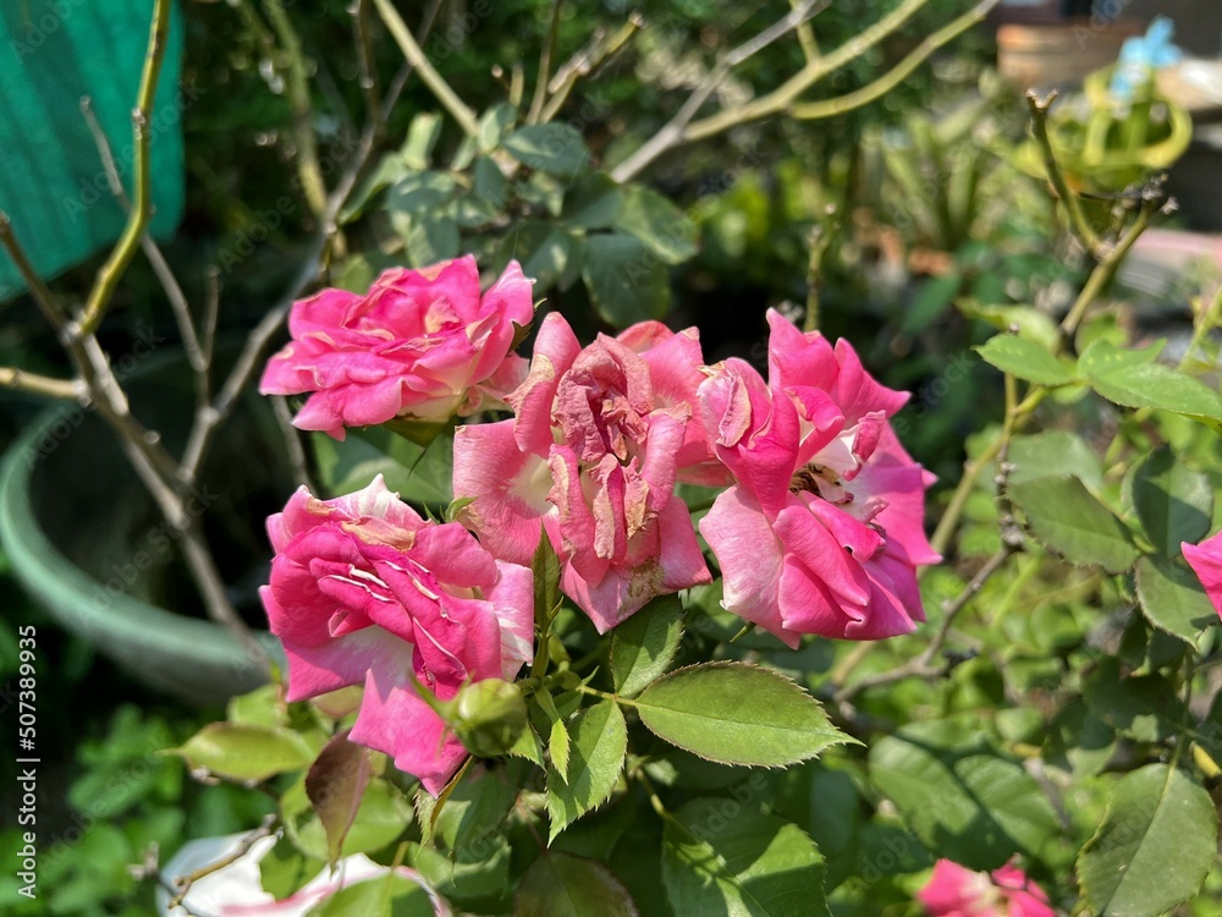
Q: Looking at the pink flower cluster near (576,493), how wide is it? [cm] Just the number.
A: 13.2
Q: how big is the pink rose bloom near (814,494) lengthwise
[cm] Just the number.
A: 6.8
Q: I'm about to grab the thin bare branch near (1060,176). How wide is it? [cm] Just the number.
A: 0.5
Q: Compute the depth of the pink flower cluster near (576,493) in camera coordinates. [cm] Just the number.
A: 23.5
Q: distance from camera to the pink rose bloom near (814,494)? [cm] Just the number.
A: 25.8
